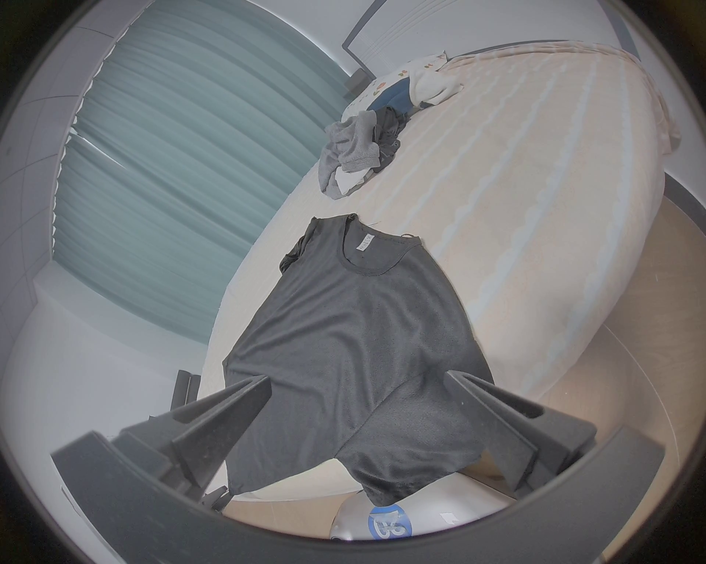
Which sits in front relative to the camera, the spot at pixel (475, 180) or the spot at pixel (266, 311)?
The spot at pixel (475, 180).

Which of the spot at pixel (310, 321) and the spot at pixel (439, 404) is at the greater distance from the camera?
The spot at pixel (310, 321).

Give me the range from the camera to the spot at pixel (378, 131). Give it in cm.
~39.5 cm.

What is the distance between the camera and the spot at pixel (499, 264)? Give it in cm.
~14.6 cm.

